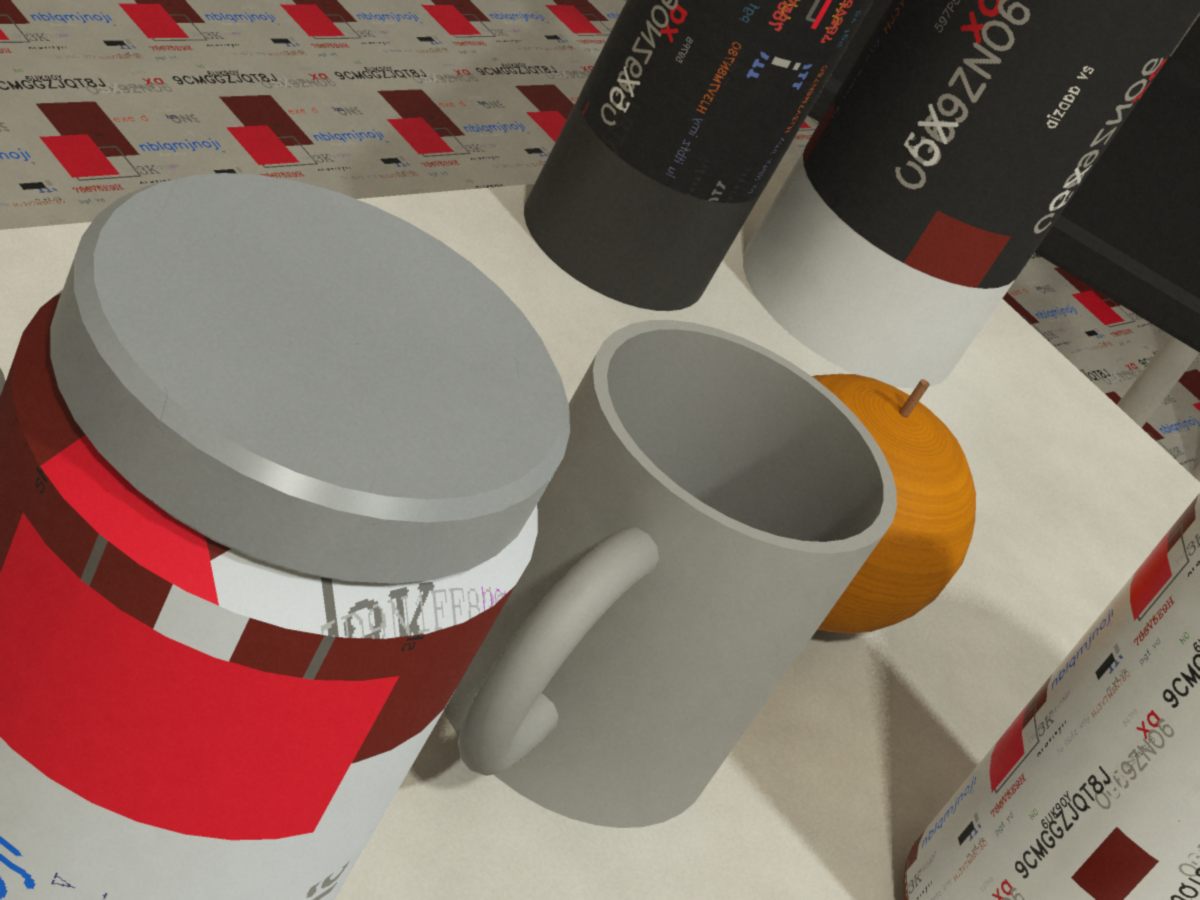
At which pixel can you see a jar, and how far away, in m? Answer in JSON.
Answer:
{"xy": [250, 536], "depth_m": 0.249}

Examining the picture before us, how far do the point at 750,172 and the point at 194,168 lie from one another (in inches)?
49.02

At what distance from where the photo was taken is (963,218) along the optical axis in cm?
58.5

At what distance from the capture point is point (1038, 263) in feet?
7.741

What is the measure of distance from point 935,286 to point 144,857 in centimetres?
37.2

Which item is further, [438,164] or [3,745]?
[438,164]

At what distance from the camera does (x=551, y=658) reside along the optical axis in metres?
0.364

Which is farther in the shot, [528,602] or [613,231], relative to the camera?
[613,231]

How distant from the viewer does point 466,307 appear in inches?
11.38

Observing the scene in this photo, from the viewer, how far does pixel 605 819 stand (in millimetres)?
424

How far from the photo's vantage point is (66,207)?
5.315 feet

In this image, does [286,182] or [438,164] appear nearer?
[286,182]

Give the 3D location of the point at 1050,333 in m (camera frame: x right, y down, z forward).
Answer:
(0.493, -0.127, 2.232)

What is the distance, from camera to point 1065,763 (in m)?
0.404

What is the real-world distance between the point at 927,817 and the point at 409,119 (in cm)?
157.0

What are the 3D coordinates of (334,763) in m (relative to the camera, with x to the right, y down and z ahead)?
(-0.036, 0.042, 0.276)

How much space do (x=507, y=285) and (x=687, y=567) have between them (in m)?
0.203

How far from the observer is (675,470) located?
0.449 metres
